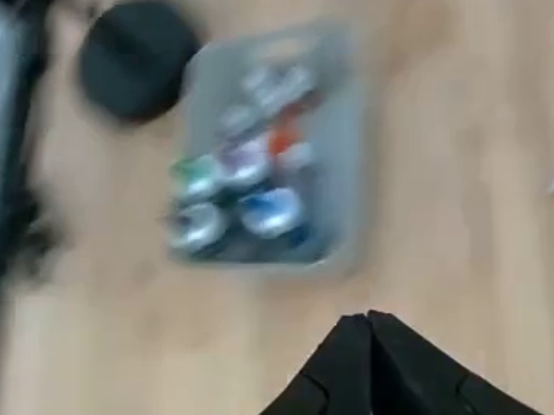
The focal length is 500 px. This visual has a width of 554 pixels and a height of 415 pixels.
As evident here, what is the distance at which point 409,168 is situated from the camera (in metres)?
0.412

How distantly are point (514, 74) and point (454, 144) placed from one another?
0.245ft

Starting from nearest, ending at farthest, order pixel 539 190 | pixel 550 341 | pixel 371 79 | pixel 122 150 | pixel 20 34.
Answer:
1. pixel 550 341
2. pixel 539 190
3. pixel 371 79
4. pixel 122 150
5. pixel 20 34

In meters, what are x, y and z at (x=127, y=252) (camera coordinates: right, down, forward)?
(-0.148, 0.045, 0.507)

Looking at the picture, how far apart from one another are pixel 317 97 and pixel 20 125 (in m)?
0.363

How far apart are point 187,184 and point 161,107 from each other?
190 millimetres

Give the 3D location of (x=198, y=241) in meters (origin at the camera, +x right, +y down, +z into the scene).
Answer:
(-0.055, 0.024, 0.356)

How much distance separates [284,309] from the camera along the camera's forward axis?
1.377 feet

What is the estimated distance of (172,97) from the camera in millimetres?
528

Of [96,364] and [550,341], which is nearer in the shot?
[550,341]

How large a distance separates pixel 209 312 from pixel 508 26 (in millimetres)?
356

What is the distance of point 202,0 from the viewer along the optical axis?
57.1 centimetres

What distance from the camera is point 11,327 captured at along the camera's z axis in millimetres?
539

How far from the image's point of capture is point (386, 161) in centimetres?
42.2

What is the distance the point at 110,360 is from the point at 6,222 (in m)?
0.203

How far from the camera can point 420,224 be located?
39.3 centimetres

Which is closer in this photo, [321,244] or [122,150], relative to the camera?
[321,244]

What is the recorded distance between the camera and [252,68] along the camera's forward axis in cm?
44.9

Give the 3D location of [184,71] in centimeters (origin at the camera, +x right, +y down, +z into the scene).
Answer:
(-9.2, -13.6, 52.1)

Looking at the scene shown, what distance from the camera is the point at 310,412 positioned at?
0.203 feet

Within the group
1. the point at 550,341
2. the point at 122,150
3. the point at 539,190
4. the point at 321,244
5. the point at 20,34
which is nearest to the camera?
the point at 550,341

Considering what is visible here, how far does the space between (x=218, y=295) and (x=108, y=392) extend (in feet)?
0.461
